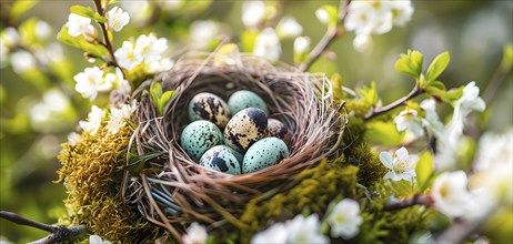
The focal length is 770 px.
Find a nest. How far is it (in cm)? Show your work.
Position in the image: (211, 189)
Edges: (122, 195), (329, 82)
Span in the image = √((329 - 122)² + (195 - 82)²) = 236 px
Actual span ≈ 14.7 cm
Depth = focal length · actual span / span in the image = 770 · 14.7 / 236 = 48.0 cm
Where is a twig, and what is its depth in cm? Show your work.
Position in the image: (394, 104)
Edges: (364, 119), (423, 90)
Span in the image = √((423 - 364)² + (119 - 90)²) = 66 px
Actual span ≈ 4.2 cm
Depth = focal length · actual span / span in the image = 770 · 4.2 / 66 = 49.0 cm
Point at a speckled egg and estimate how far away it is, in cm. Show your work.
Position in the image: (264, 154)
Edges: (242, 166), (284, 143)
Span in the image = √((284 - 242)² + (166 - 143)²) = 48 px
Actual span ≈ 3.1 cm
Depth = focal length · actual span / span in the image = 770 · 3.1 / 48 = 49.7 cm
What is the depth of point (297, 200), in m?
0.426
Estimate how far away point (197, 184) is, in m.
0.448
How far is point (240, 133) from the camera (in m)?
0.518
